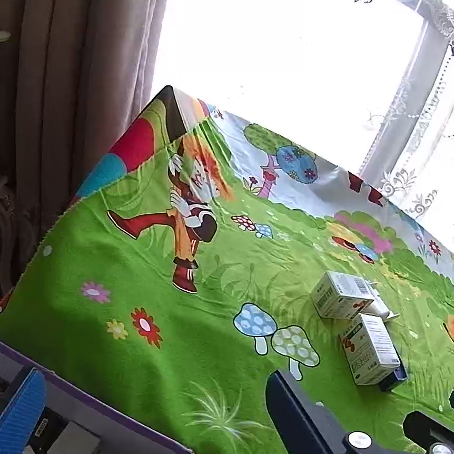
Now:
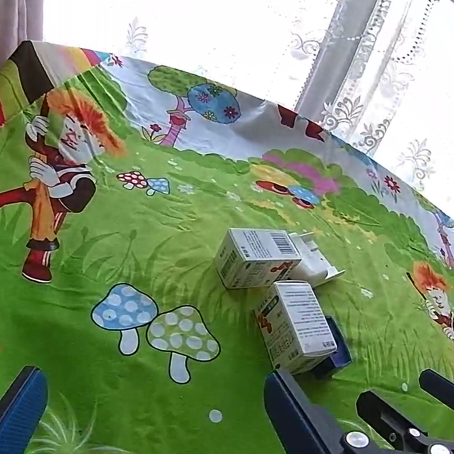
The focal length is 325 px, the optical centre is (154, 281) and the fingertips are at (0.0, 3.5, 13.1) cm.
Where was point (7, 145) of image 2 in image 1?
[155, 174]
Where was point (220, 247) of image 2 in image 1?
[317, 284]
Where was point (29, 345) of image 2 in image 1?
[186, 339]
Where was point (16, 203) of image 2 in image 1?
[162, 224]
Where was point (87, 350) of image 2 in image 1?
[231, 348]
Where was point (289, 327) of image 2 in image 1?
[369, 345]
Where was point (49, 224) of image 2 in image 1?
[188, 248]
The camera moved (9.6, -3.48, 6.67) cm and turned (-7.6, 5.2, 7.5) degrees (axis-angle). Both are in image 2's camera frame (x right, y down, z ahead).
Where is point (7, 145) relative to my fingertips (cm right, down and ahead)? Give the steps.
Match in image 1: (155, 174)
Lens distortion: too large to triangulate
Depth ≈ 27.9 cm
Right of the camera ≈ -14.6 cm
Down from the camera ≈ -13.6 cm
Offset = (right, down, depth) - fingertips = (-14.6, -13.6, 27.9) - (0.0, 3.5, 13.1) = (-14.6, -17.1, 14.8) cm
If I closed now, would that point be between the fingertips? no
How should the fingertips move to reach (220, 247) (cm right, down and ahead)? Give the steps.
Match in image 1: (317, 284)
Lens distortion: too large to triangulate
Depth ≈ 29.9 cm
Right of the camera = (x - centre x) × depth / focal length = (220 - 154) × 29.9 / 325 = 6.1 cm
Down from the camera = (y - centre y) × depth / focal length = (247 - 281) × 29.9 / 325 = -3.1 cm
Offset = (right, down, depth) - fingertips = (6.1, -3.1, 29.9) - (0.0, 3.5, 13.1) = (6.1, -6.6, 16.8) cm
If I closed now, would that point be between the fingertips? no
